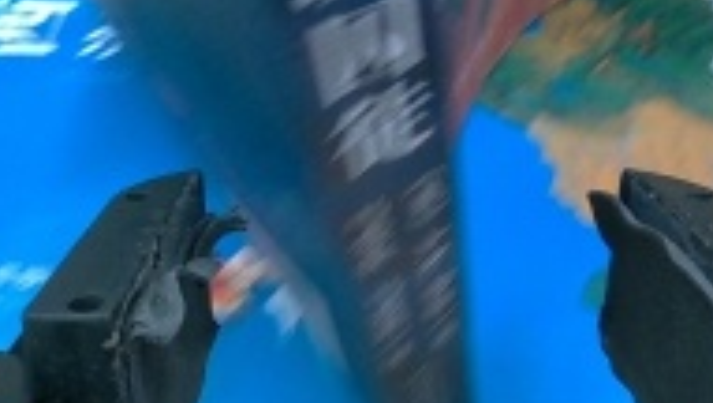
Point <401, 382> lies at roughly 12.3 centimetres from the camera.
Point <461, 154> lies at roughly 19.3 centimetres from the camera.
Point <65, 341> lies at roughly 7.4 centimetres from the camera.
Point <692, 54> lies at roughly 20.4 centimetres from the camera.
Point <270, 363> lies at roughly 16.1 centimetres from the camera.
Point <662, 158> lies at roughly 18.5 centimetres from the camera.
